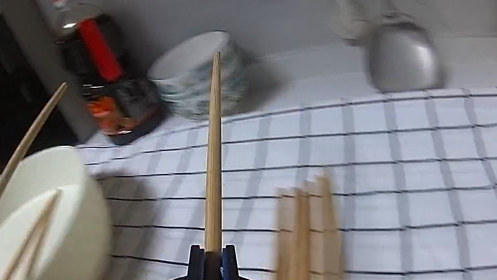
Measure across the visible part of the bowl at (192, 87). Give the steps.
True size ≈ 11.3 cm
Edges: (166, 102), (240, 56)
Apparent size = √((240 − 166)² + (102 − 56)²) = 87 px
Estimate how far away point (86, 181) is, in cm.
28.7
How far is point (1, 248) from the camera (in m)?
0.366
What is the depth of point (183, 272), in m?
0.269
